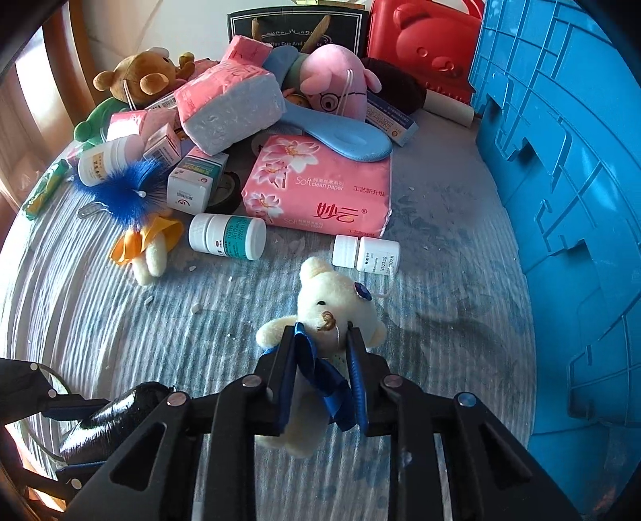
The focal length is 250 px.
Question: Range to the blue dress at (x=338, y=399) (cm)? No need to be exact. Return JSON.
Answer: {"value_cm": 10}

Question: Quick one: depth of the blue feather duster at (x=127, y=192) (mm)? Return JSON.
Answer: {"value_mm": 173}

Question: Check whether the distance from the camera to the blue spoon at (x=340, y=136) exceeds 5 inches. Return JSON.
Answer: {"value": true}

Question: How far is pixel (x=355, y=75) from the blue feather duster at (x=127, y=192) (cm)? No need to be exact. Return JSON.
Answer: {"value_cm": 26}

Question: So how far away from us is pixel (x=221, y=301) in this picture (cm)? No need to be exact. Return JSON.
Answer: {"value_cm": 18}

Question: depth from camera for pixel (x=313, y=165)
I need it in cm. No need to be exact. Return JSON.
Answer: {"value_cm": 19}

